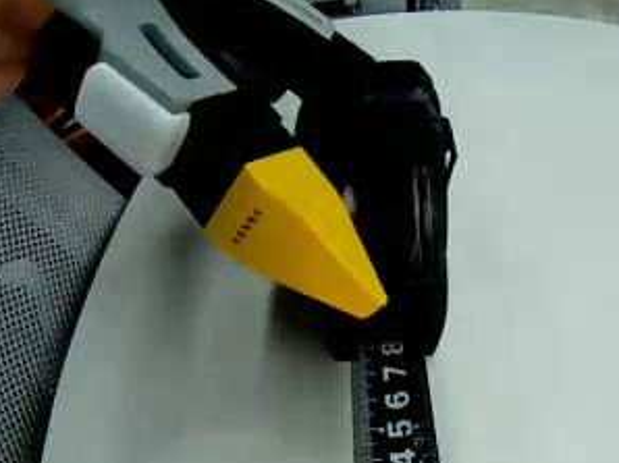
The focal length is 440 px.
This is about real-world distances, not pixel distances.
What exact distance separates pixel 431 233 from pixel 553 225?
0.311ft

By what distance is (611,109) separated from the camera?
255 mm

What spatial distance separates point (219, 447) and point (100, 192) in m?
0.191

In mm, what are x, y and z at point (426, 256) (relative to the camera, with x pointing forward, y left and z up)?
(130, -35, -7)

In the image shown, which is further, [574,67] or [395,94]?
[574,67]

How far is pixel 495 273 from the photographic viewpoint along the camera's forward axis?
171mm

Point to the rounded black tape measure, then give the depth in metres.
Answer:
(418,227), 0.128 metres

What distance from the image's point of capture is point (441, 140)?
0.126 metres

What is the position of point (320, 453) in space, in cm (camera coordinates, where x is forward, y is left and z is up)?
(13.4, -0.2, -7.3)

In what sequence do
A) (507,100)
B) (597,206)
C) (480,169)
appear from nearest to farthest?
(597,206) → (480,169) → (507,100)

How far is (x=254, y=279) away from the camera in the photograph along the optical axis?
7.81 inches

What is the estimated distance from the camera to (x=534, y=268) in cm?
16.8

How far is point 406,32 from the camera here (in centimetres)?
39.6

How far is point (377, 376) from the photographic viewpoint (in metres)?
0.130

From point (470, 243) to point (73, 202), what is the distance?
0.228 metres

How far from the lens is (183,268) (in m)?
0.215

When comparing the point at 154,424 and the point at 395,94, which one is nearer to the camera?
the point at 395,94

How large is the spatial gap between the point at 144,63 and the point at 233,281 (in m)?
0.116
